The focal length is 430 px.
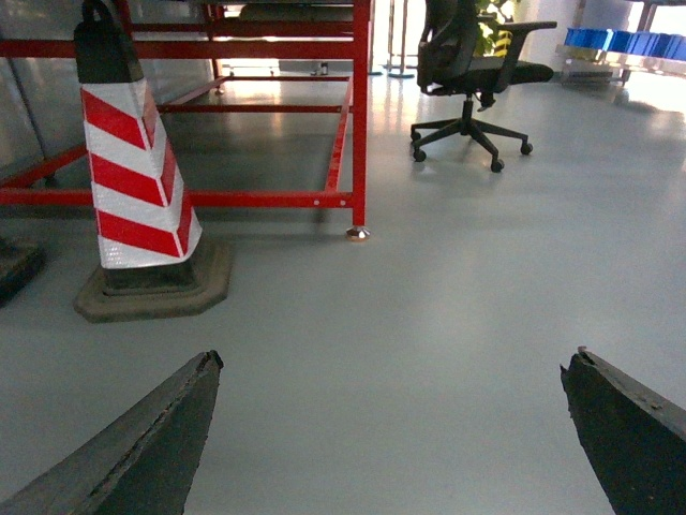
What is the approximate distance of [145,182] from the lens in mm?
976

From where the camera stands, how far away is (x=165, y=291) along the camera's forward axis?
42.31 inches

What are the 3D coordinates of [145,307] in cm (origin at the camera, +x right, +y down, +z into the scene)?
(-48.9, 9.7, 103.0)

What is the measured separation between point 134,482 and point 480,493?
734mm

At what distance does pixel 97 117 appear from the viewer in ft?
2.992

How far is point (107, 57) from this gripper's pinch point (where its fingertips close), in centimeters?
102.5

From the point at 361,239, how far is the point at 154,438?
1.314 m

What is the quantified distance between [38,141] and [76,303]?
1.109 metres

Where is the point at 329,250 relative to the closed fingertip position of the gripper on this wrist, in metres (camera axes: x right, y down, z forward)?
(-0.068, -0.074, 1.226)

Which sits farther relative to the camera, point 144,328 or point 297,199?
point 297,199

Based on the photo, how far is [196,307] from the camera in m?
1.047

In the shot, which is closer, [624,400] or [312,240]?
[624,400]

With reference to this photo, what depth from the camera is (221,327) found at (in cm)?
100.8

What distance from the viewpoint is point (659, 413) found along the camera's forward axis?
7.4 cm

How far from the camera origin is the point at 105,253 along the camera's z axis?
1027 mm

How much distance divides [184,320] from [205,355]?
1007mm

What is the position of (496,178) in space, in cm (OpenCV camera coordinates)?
(65.0, -38.9, 188.0)

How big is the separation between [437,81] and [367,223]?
0.867 meters

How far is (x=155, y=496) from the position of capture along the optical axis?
7.8 centimetres

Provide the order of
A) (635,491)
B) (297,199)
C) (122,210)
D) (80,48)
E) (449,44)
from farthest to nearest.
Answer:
1. (449,44)
2. (297,199)
3. (122,210)
4. (80,48)
5. (635,491)

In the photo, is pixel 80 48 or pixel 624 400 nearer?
pixel 624 400

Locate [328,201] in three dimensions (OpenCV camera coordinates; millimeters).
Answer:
(-63, -203, 1322)

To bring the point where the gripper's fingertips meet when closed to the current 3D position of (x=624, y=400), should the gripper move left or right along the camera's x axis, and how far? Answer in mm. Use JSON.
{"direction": "right", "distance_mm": 42}

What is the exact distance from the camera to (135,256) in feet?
3.400

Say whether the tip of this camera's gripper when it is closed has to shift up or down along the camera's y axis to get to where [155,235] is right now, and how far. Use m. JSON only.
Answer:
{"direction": "up", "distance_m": 0.099}

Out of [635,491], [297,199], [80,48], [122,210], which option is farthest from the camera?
[297,199]

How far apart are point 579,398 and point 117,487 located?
9.0 centimetres
